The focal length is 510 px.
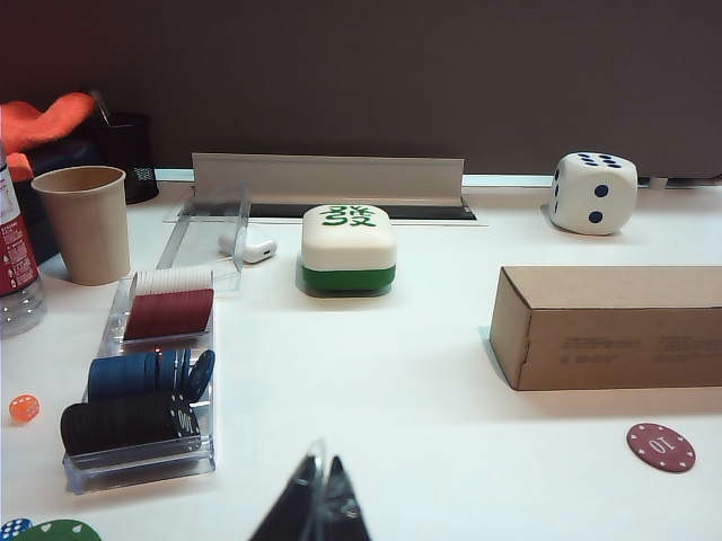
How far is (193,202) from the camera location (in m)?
0.669

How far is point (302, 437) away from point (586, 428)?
0.182m

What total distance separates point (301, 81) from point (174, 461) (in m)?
0.528

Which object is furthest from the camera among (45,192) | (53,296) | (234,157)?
(234,157)

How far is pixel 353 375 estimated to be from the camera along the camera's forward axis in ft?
1.218

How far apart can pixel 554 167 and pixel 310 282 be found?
1.542ft

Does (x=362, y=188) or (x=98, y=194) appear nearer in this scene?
(x=98, y=194)

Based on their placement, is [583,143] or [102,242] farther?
[583,143]

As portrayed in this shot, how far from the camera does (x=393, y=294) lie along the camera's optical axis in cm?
47.7

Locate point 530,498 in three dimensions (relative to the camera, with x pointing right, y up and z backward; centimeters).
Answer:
(8.8, -12.5, -28.4)

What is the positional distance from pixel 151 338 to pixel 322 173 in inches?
15.25

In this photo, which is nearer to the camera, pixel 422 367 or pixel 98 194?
pixel 422 367

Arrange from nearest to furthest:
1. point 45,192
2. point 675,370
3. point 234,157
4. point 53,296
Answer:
point 675,370, point 45,192, point 53,296, point 234,157

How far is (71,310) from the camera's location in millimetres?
435

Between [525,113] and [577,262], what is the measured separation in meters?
0.264

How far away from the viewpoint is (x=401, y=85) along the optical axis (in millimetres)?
685

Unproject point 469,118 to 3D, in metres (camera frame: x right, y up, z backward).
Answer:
(0.138, 0.213, -0.713)

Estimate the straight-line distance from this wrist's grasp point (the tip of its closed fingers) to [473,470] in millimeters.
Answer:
230

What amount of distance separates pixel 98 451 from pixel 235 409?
87 mm

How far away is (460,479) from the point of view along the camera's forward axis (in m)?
0.294

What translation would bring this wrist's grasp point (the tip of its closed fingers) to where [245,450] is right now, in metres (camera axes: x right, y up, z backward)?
(-0.066, -0.069, -0.213)

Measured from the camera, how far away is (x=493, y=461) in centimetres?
30.7

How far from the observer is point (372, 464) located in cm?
30.1

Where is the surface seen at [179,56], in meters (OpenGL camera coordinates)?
(-0.241, 0.272, -0.651)

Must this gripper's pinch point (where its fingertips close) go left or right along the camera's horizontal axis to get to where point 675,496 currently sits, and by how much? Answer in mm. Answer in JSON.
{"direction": "right", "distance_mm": 180}

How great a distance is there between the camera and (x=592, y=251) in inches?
22.81

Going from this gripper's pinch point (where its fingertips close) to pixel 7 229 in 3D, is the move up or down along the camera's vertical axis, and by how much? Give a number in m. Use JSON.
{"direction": "up", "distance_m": 0.069}
